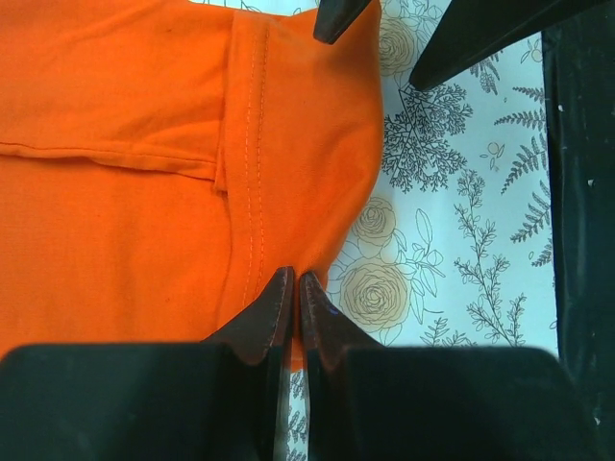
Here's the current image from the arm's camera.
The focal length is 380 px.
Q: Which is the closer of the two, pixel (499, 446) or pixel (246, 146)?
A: pixel (499, 446)
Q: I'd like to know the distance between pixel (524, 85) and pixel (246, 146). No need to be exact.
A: 184 mm
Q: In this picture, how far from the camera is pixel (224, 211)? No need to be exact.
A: 190 mm
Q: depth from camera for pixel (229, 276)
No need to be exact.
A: 184 mm
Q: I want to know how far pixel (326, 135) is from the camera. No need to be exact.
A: 175 mm
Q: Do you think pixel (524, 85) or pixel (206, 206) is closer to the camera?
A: pixel (206, 206)
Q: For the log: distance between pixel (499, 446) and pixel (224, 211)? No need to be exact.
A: 172 mm
